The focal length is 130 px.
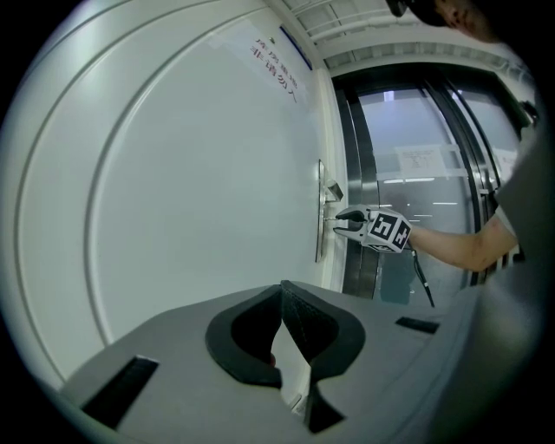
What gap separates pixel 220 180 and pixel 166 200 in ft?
0.207

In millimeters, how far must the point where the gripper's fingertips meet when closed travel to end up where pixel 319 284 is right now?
367

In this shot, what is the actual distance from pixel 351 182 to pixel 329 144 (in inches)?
14.82

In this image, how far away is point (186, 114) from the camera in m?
0.098

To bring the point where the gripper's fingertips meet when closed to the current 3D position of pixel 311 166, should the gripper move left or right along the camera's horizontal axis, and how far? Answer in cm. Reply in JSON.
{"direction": "right", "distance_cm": 9.0}

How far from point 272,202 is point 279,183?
1.65 inches

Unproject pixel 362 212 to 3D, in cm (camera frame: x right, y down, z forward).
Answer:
(23.0, -2.5, 31.5)

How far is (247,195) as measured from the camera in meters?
0.173

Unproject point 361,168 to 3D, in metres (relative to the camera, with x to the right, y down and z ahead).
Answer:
(0.567, -0.364, 0.761)

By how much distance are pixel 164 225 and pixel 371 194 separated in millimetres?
953

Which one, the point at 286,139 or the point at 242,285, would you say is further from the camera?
the point at 286,139

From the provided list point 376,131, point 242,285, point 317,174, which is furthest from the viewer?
point 376,131

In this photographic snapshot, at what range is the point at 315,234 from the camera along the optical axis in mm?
370

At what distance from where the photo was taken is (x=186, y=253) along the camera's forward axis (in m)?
0.109

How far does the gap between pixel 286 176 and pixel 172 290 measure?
24.8cm

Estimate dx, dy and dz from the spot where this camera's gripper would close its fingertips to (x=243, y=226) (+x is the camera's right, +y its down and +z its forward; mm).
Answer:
(-53, -47, 58)

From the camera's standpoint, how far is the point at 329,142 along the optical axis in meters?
0.478

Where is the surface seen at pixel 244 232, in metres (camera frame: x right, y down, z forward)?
(-0.044, 0.014, 0.169)

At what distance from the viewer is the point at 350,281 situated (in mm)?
674

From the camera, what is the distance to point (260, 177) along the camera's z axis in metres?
0.193

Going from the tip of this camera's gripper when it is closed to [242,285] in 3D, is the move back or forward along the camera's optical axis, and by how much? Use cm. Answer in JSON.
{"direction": "forward", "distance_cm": 5.4}

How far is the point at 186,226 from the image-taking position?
11.1cm

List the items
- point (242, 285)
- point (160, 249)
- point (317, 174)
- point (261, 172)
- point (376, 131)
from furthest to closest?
point (376, 131) > point (317, 174) > point (261, 172) > point (242, 285) > point (160, 249)

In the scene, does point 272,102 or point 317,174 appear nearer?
point 272,102

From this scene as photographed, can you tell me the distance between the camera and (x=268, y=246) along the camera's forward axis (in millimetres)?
209

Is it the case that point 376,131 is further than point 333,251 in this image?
Yes

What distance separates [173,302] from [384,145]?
1187 mm
